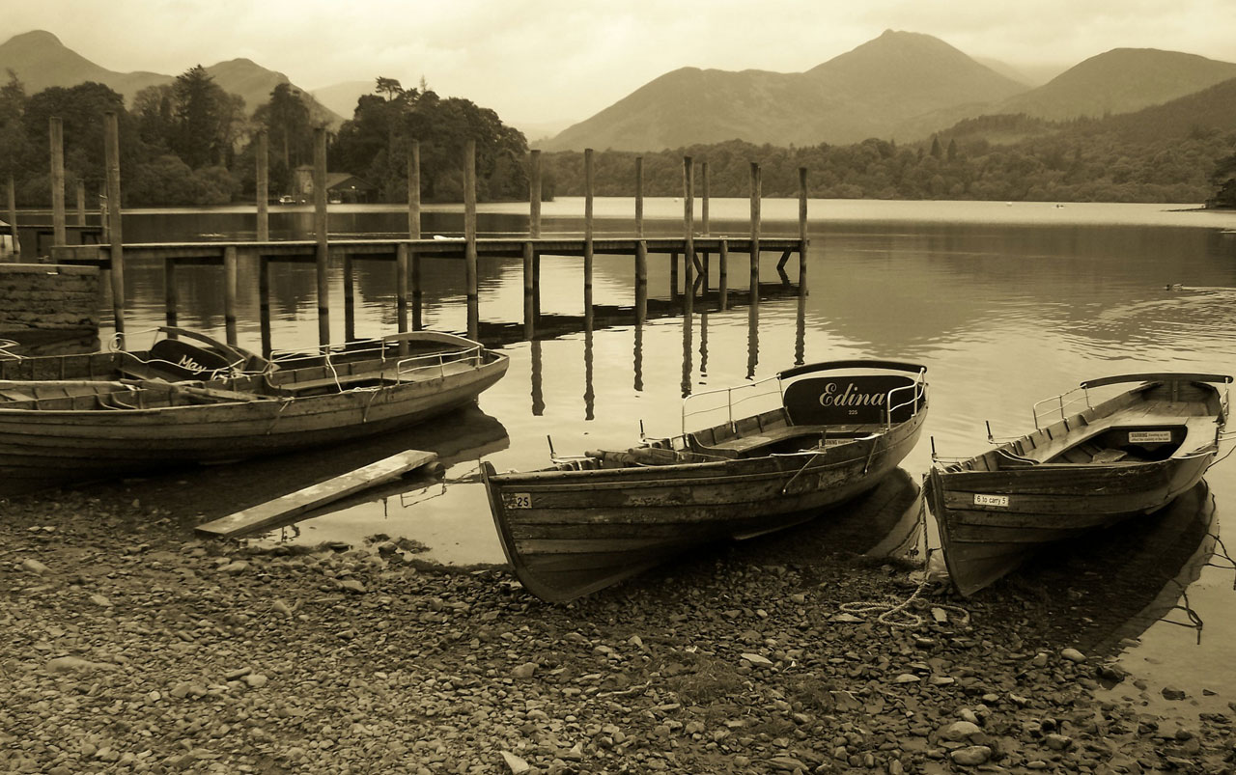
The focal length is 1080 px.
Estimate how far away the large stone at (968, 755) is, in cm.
798.4
